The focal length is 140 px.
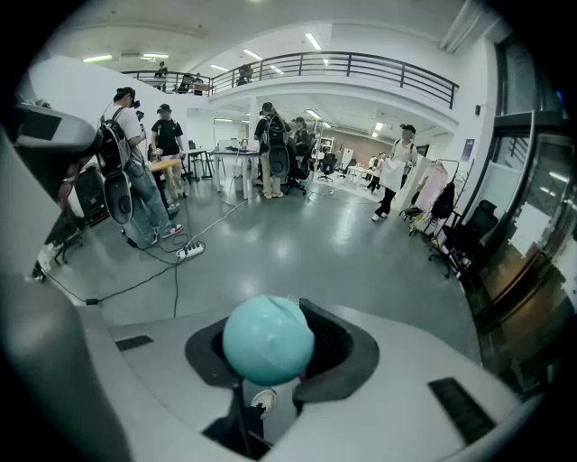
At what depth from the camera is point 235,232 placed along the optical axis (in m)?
1.568

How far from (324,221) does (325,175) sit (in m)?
2.807

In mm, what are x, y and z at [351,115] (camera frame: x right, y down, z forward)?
(1663, -3062, 2793)

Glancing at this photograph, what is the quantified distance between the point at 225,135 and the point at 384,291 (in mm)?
6636

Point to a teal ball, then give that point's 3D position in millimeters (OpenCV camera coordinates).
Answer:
(268,339), at (-10, 53, 56)

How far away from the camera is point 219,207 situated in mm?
2053

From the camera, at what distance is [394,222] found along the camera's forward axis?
2.251 meters

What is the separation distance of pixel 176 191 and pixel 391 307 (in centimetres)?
351.3

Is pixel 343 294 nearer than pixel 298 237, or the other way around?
pixel 343 294

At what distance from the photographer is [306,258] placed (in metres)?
1.346

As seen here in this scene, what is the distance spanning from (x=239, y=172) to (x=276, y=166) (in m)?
1.320

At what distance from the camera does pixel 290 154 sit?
1.829m

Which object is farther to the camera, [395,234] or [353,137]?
[353,137]

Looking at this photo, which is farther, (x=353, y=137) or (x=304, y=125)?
(x=353, y=137)

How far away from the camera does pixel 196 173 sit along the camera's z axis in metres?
3.434

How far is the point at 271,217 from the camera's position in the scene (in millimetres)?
1934

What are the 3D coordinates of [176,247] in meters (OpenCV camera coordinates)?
(-1.219, 0.180, 1.231)

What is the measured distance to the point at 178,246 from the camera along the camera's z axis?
1.245 m
